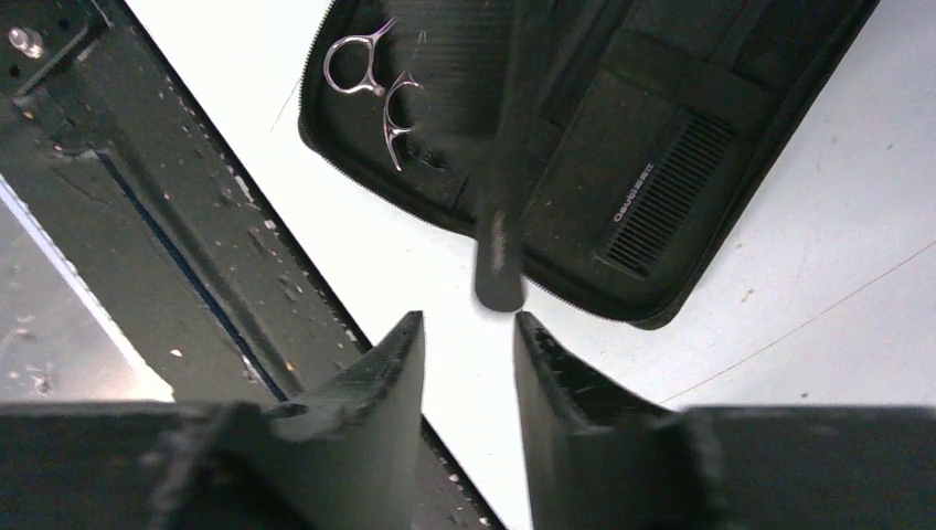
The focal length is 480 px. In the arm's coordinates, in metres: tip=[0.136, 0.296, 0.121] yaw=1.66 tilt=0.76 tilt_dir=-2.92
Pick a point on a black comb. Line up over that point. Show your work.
Black comb: at (662, 210)
Where the gripper would land: (495, 273)
Offset right in the image ≈ 0.079 m
Offset up in the image ≈ 0.033 m
Image right, in the arm's axes = (cos(yaw), sin(yaw)) = (cos(1.66), sin(1.66)) = (-0.089, 0.996)
Image up, in the arm's axes = (-sin(yaw), cos(yaw)) = (-0.996, -0.089)
Move = offset right * image right + offset up * image up = 0.079 * (-0.089, 0.996) + 0.033 * (-0.996, -0.089) = (-0.040, 0.076) m
New position = tip + move = (0.136, 0.296) + (-0.040, 0.076) = (0.096, 0.372) m
Length of the move = sqrt((-0.040)^2 + 0.076^2) = 0.086 m
Already lined up (within 0.02 m)? 0.086 >= 0.02, so no
